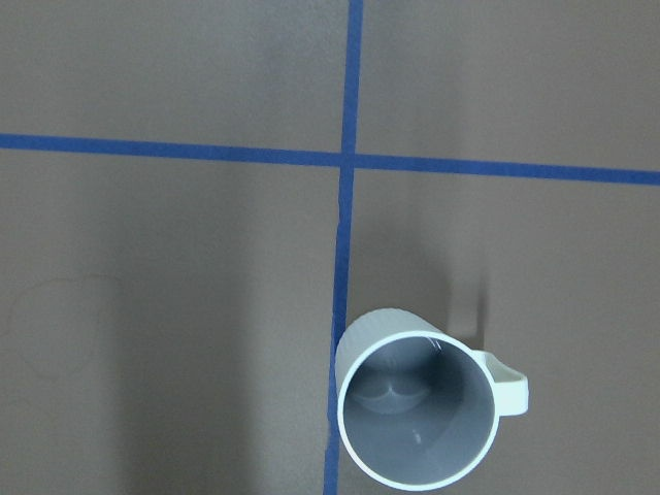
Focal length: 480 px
How far is the point at 330,393 from me, looking through this camera? Use a full sentence. The distance between the lens and the point at 330,393 is 339 millimetres.
Any idea how far the point at 330,393 is from the point at 536,480? Use a full sentence. The distance of the point at 330,393 from the point at 536,480 is about 164 millimetres.
How far from the camera would you say the point at 217,359 is? Use a full sentence. The depth of the point at 217,359 is 335 millimetres.
